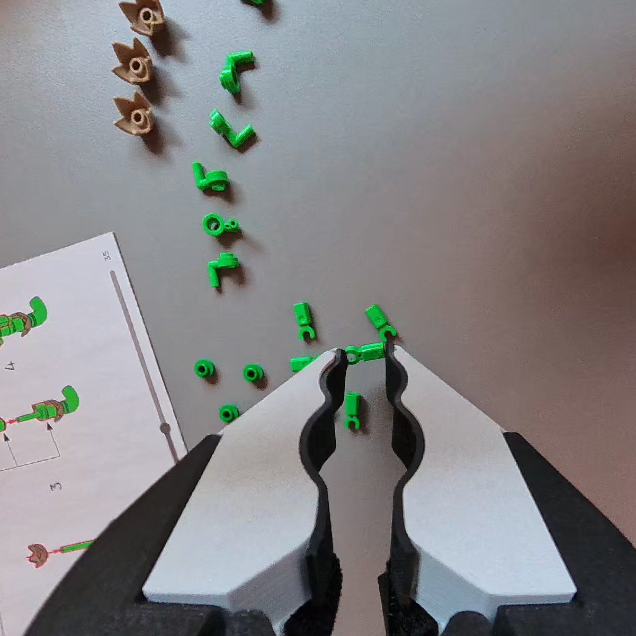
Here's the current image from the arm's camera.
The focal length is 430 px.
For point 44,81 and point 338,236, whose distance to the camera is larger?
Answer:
point 44,81
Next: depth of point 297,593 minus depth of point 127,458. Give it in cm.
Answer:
-12.5
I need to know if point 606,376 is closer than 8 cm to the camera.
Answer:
no
